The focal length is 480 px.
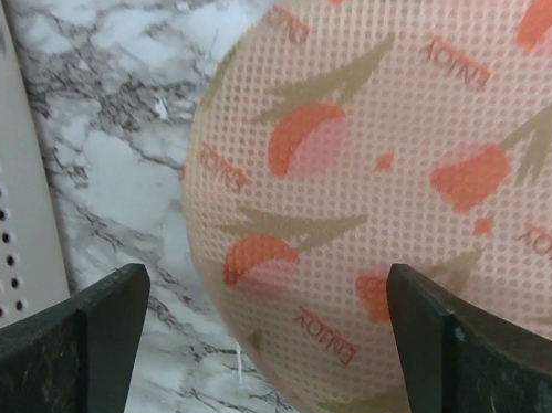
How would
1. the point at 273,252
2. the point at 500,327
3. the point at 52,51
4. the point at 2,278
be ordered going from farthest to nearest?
the point at 52,51, the point at 2,278, the point at 273,252, the point at 500,327

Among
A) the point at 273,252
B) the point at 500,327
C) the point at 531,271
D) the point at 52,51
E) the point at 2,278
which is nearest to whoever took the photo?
the point at 500,327

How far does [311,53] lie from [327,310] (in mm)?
83

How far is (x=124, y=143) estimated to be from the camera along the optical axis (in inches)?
9.19

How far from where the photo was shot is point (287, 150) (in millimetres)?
158

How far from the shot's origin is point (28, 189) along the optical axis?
0.767 ft

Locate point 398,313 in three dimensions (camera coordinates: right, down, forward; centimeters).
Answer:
(3.5, 3.0, 13.4)

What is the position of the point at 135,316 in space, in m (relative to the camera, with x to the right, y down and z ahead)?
(-0.040, 0.031, 0.136)

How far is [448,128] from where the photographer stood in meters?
0.146

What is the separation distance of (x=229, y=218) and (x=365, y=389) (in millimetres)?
71

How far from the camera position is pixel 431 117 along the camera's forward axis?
146 mm

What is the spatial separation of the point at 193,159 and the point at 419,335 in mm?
98

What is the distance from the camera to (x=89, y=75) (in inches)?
9.30

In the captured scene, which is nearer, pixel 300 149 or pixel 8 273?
pixel 300 149

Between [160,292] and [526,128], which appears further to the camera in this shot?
[160,292]

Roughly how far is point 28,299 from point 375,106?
0.597 feet

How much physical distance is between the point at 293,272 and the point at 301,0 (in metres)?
0.088

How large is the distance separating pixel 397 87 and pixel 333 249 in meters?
0.054

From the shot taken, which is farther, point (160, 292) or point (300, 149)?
point (160, 292)

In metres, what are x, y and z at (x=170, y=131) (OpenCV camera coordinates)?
(-0.049, -0.035, 0.224)

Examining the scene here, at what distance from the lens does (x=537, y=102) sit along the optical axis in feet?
0.446

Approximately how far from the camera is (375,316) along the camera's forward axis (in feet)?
0.492

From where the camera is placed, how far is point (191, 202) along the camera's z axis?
6.78 inches
